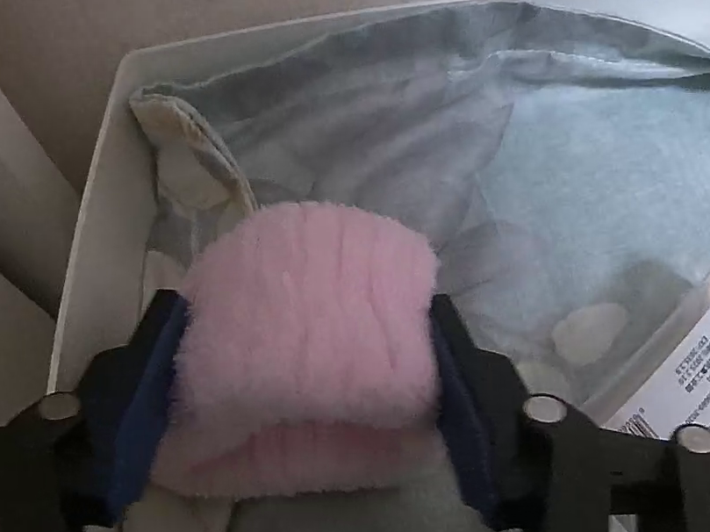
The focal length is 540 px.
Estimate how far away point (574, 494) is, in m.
0.056
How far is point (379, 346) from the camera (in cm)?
9.4
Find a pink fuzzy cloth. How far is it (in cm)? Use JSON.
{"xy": [304, 358], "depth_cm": 9.1}
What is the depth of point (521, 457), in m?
0.065
